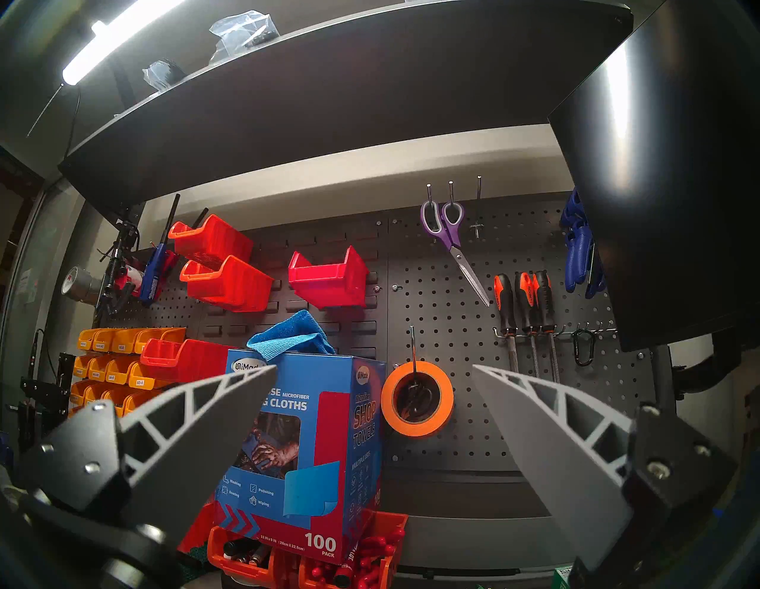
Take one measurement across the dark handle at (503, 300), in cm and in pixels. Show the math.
Physical span ~ 10.4 cm
Opposite edges: (499, 274), (510, 333)
Span in pixels = sqrt((510 - 499)**2 + (333 - 274)**2) = 60 px
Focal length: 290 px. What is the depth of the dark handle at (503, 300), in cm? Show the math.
Depth = focal length * physical span / span in pixels = 290 * 10.4 / 60 = 50.3 cm
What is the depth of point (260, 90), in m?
0.531
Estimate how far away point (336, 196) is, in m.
0.829
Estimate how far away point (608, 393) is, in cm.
41.1
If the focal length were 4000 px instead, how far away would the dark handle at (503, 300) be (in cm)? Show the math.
Depth = focal length * physical span / span in pixels = 4000 * 10.4 / 60 = 693.3 cm
